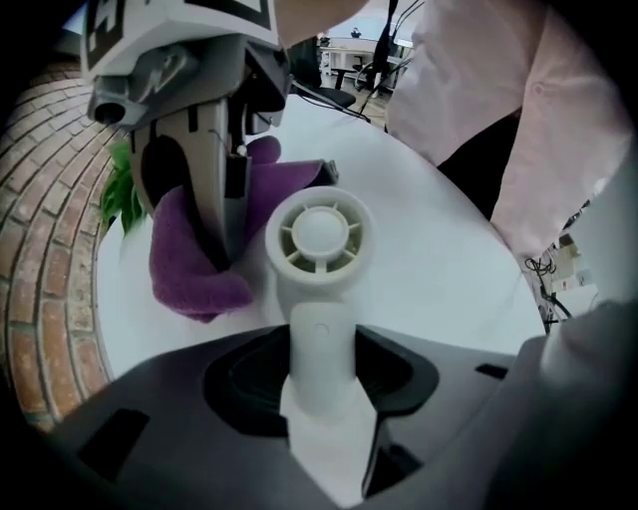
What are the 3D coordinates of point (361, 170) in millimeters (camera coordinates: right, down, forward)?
(50, -101, 165)

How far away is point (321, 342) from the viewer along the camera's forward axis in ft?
0.253

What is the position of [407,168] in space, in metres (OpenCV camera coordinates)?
(0.117, -0.115, 0.170)

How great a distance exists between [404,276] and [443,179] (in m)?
0.168

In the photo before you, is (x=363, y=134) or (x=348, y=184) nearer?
(x=348, y=184)

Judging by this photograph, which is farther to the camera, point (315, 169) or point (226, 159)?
point (315, 169)

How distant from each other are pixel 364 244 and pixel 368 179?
11.0cm

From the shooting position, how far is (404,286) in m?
0.120

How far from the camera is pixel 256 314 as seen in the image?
11.4 cm

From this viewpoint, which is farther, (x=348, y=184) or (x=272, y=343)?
(x=348, y=184)

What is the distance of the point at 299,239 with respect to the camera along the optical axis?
0.310 feet

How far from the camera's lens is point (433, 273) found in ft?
0.402

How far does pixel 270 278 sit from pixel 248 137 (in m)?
0.223

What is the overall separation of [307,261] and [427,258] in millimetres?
117

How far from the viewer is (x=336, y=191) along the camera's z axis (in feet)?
0.331

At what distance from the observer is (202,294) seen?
0.068m

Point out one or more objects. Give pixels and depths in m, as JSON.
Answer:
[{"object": "cloth", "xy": [194, 275], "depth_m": 0.068}, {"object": "fan", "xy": [321, 236], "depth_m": 0.094}]

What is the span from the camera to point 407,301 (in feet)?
0.378
